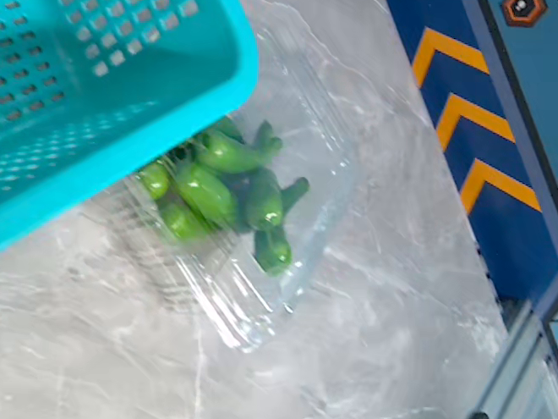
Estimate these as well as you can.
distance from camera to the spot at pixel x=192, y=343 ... 350 mm.
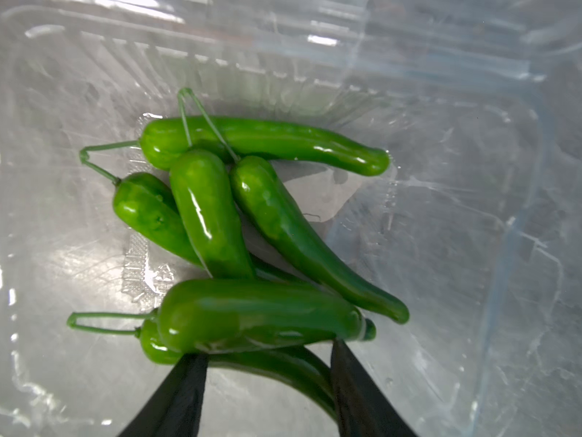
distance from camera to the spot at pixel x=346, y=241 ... 144 mm.
